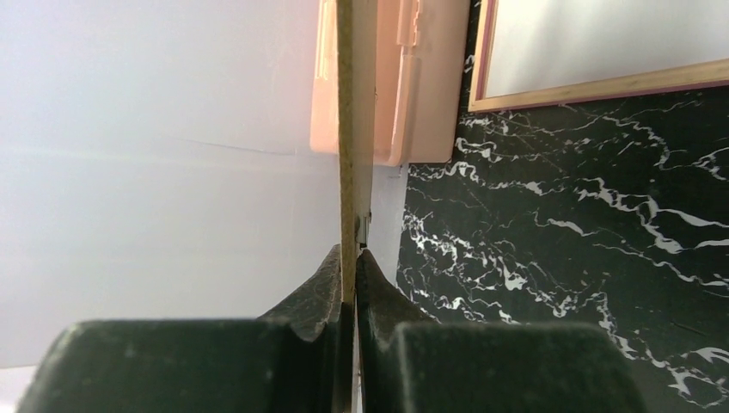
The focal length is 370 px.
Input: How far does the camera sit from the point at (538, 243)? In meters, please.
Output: 0.449 m.
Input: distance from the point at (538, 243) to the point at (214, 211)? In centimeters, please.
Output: 57.0 cm.
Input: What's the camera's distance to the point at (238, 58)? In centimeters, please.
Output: 69.2 cm.
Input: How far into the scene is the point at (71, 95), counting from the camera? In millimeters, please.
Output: 625 mm.
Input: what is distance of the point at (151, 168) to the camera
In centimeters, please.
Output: 68.0 cm.
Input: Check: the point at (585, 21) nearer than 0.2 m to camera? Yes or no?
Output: No.
